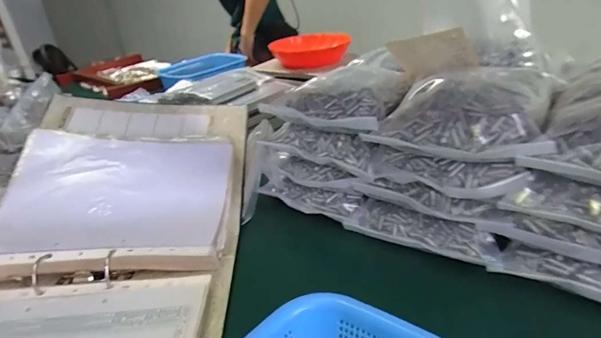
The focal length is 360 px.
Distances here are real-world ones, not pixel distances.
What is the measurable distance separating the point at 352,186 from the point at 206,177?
22.0 centimetres

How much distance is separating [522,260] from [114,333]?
42.9 cm

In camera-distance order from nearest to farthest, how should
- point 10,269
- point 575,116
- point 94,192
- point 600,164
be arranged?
point 600,164
point 575,116
point 10,269
point 94,192

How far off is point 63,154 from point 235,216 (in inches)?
11.63

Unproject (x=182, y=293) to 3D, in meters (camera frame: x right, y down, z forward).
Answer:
(-0.129, 0.136, 0.397)

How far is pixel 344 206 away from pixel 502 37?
0.298m

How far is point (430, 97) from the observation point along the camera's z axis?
1.407 ft

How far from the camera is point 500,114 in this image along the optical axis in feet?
1.196

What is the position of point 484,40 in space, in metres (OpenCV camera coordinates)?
(0.234, -0.163, 0.463)

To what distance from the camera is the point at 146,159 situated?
22.74 inches

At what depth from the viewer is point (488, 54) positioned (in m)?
0.467

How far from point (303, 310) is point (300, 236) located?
0.240 metres

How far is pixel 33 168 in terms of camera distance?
21.95 inches

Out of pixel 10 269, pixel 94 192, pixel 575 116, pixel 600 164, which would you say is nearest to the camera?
pixel 600 164

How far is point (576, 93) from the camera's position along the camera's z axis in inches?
15.58

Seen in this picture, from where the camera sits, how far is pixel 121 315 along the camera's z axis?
37.8 centimetres

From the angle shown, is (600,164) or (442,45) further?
(442,45)

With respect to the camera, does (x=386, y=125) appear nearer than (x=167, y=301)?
No

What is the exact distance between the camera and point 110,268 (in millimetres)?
438

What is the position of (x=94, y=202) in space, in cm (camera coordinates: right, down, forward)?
(-29.1, 4.7, 51.4)

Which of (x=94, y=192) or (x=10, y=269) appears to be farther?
(x=94, y=192)

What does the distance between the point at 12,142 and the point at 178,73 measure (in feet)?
2.655

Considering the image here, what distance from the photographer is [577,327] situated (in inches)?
17.11
